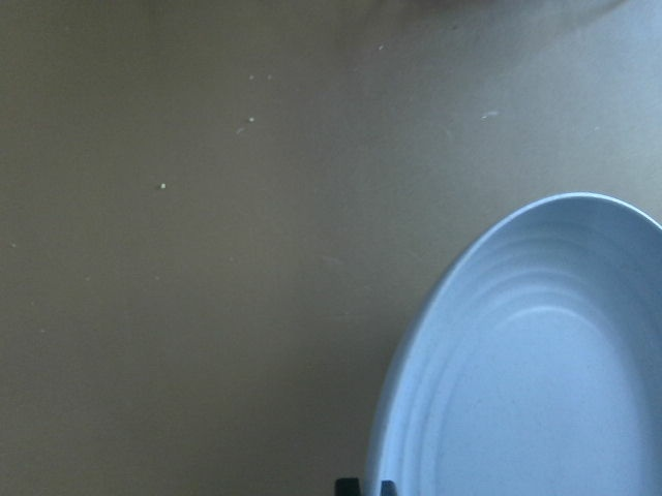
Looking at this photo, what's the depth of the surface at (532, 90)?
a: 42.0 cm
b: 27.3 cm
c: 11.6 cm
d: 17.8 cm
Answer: b
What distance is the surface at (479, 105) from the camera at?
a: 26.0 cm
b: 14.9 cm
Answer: a
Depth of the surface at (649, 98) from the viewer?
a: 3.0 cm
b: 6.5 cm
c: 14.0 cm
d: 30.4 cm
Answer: d
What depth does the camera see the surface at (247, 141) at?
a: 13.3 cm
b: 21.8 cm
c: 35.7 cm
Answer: b
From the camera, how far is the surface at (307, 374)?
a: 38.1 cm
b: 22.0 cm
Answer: b
